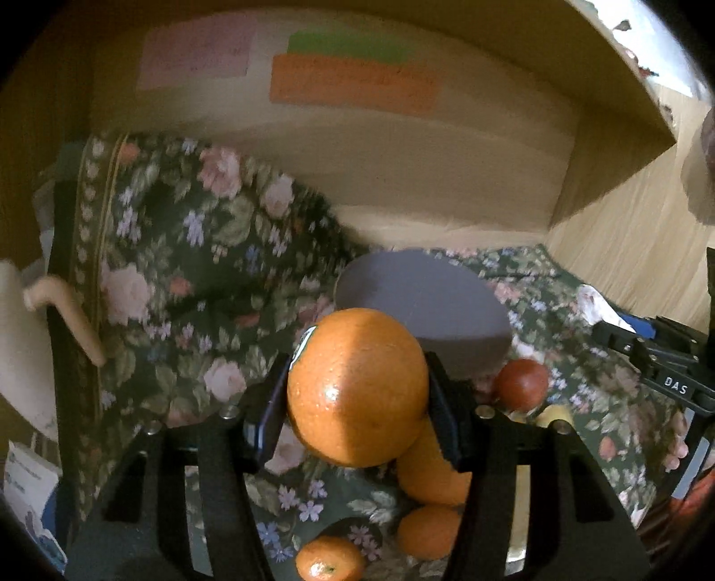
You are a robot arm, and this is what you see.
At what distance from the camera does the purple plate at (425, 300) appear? Around 29.9 cm
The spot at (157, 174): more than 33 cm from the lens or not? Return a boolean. False
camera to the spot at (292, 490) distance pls Around 13.3 cm
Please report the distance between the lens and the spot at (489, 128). Around 30.2 cm
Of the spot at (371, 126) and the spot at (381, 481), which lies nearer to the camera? The spot at (381, 481)
